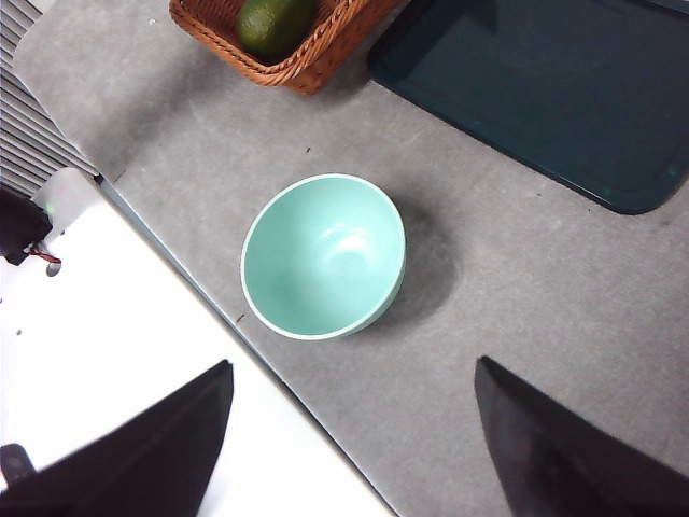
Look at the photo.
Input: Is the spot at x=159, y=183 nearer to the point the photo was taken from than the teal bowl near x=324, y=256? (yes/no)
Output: no
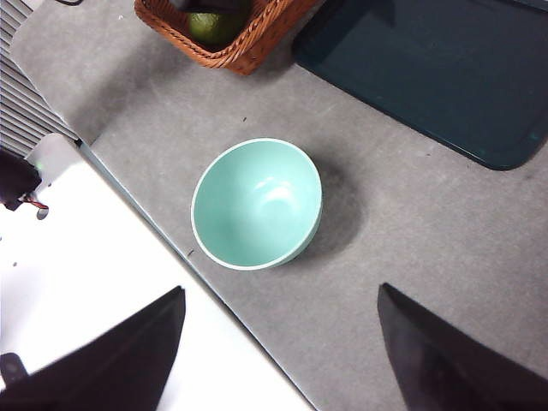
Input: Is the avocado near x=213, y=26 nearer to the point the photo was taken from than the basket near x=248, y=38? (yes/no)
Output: no
